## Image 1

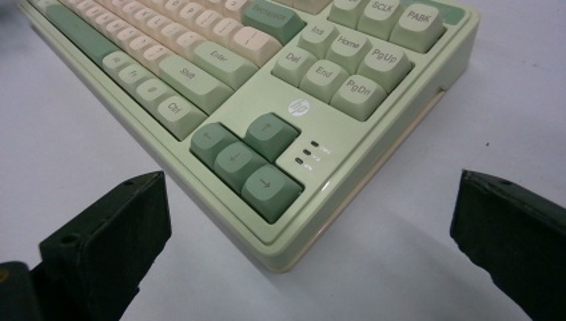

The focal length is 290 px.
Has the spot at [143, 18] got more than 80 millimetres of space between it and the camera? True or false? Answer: True
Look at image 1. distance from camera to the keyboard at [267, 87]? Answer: The keyboard at [267, 87] sits about 144 millimetres away.
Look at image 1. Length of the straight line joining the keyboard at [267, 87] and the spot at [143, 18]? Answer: It's about 119 millimetres.
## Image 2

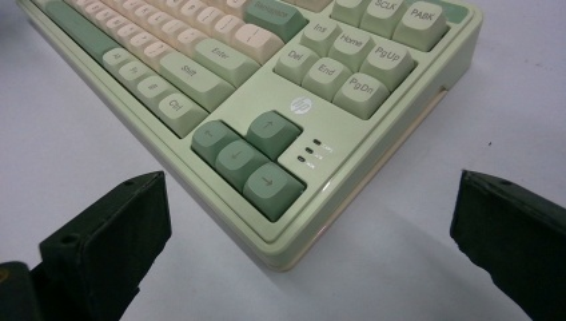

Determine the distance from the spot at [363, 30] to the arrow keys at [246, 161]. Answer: roughly 92 millimetres
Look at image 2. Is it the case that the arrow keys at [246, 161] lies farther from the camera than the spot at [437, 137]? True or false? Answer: False
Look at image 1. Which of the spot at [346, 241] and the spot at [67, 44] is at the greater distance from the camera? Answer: The spot at [67, 44] is further.
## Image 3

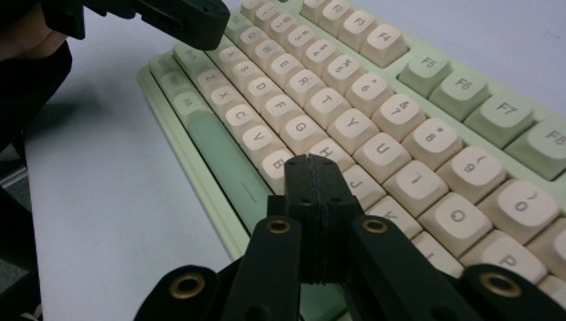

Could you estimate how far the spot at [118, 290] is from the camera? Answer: Estimated at 143 millimetres.
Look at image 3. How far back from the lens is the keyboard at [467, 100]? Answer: Roughly 121 millimetres from the viewpoint.
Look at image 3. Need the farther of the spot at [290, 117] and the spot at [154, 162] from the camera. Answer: the spot at [154, 162]
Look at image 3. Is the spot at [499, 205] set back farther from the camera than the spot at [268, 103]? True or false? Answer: False
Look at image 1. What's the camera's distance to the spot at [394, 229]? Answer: 121 millimetres or so.
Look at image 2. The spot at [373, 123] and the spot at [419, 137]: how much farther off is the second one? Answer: Roughly 22 millimetres.
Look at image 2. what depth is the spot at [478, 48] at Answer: 166 millimetres, roughly.
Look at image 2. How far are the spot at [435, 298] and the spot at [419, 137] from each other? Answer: roughly 73 millimetres
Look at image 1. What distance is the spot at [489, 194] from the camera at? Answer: The depth is 72 millimetres.
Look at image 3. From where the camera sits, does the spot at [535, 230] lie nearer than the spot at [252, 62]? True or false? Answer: True
